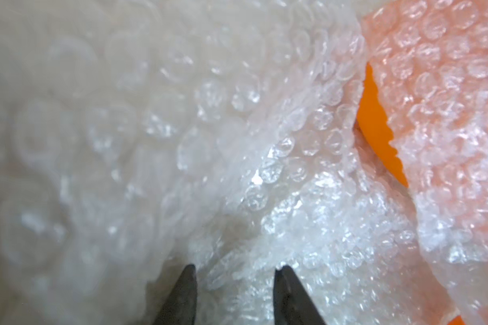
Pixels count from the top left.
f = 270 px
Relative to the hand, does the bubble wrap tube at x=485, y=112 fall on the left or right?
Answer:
Right
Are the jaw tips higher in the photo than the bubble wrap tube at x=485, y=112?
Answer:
No
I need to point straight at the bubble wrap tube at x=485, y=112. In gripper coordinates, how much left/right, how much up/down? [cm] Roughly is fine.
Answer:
10 cm to the right, 4 cm up
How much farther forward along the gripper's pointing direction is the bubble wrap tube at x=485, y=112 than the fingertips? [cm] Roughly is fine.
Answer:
4 cm
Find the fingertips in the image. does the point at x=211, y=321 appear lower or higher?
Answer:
Lower
